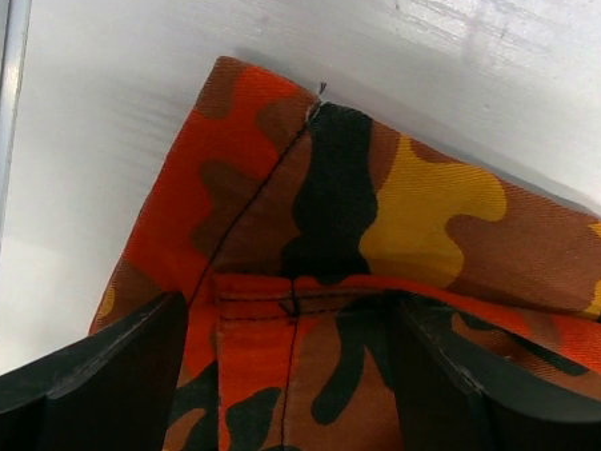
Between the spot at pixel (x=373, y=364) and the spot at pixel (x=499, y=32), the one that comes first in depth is the spot at pixel (x=499, y=32).
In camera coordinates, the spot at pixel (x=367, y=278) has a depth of 143 millimeters.
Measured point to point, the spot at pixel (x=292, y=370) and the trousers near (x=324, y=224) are 48 millimeters apart.
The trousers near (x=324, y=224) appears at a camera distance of 135 millimeters.
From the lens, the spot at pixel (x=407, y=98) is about 128 millimeters away.
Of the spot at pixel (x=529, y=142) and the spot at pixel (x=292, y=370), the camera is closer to the spot at pixel (x=529, y=142).
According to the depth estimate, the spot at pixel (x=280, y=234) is 138 millimeters from the camera.
